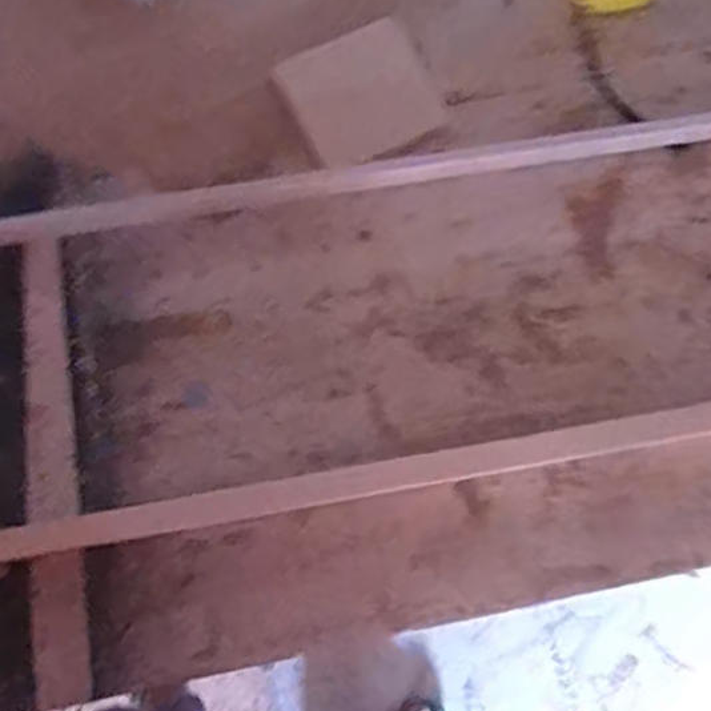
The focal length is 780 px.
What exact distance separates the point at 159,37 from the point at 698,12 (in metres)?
0.436

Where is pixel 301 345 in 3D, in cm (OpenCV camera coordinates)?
(-4.2, -0.7, 59.0)

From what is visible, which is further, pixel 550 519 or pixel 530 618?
pixel 530 618

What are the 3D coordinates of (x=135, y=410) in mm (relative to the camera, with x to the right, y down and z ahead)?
(-166, 42, 571)

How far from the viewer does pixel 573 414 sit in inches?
23.28

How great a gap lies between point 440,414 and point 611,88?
11.83 inches

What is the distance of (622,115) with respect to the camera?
656mm

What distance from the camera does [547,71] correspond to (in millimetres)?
659

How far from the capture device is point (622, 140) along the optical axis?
2.121ft

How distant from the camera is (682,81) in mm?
682

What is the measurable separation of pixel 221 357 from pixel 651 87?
0.418 metres

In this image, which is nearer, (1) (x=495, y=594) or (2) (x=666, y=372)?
(1) (x=495, y=594)

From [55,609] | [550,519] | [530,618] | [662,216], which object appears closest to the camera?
[55,609]

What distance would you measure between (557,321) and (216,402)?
0.876 ft

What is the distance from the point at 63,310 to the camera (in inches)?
22.76

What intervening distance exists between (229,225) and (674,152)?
35.3 centimetres

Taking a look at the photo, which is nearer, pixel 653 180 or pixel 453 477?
pixel 453 477

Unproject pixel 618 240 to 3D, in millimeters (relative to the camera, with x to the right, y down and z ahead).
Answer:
(202, -88, 632)

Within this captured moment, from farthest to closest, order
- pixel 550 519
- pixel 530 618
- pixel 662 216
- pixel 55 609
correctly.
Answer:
pixel 530 618
pixel 662 216
pixel 550 519
pixel 55 609

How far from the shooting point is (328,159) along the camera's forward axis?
24.49 inches

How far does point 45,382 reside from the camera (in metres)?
0.565

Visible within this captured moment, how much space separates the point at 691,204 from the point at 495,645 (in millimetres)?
894

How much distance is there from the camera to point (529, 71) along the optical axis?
0.660m
